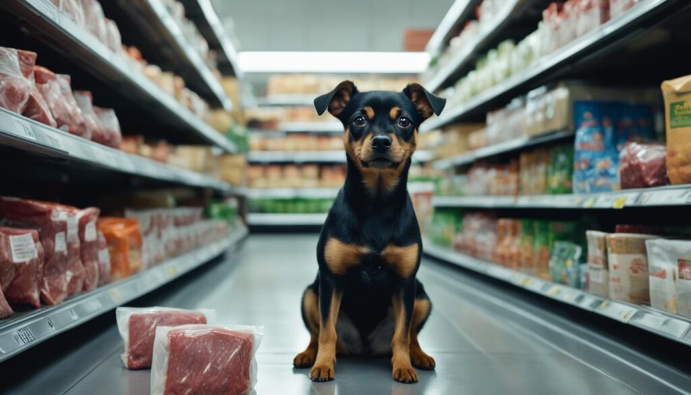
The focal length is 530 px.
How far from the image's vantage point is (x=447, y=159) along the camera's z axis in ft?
17.8

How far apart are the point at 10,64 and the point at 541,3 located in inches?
129

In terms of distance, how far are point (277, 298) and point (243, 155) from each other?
4788 millimetres

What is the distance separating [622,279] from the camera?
2211 millimetres

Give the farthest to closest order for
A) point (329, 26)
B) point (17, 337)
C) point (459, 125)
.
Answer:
1. point (329, 26)
2. point (459, 125)
3. point (17, 337)

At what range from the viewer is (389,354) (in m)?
2.03

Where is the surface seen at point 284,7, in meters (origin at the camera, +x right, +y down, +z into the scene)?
(-1.14, -3.53, 9.83)

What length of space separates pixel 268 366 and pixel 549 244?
202 centimetres

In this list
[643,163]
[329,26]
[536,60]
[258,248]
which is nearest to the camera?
[643,163]

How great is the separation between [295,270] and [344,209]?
3021 mm

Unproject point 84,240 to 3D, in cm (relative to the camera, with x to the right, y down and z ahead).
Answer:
(-106, 18, 215)

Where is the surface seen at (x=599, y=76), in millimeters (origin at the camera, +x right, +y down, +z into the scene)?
(1483, -705, 3084)

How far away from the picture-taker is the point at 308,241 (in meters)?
8.09

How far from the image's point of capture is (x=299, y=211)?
962 centimetres

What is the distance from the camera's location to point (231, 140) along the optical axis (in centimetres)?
648

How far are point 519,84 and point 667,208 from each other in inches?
46.6

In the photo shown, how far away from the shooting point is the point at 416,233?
1.78 meters

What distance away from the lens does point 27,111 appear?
5.73ft

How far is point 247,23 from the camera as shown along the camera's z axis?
10008mm

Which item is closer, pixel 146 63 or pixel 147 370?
pixel 147 370

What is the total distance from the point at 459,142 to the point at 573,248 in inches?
103

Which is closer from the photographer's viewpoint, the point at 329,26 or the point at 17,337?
the point at 17,337

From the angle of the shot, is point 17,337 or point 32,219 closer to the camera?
point 17,337
